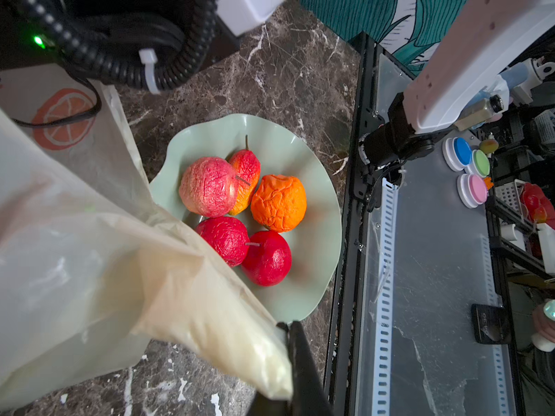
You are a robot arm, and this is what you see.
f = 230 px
The image puts the point at <339, 44> at a depth of 48.8 centimetres.
The point at <339, 44> and the point at <511, 45> sit about 37.6 centimetres from each other.
From the lens, the point at <430, 395> is about 39.2 centimetres away.
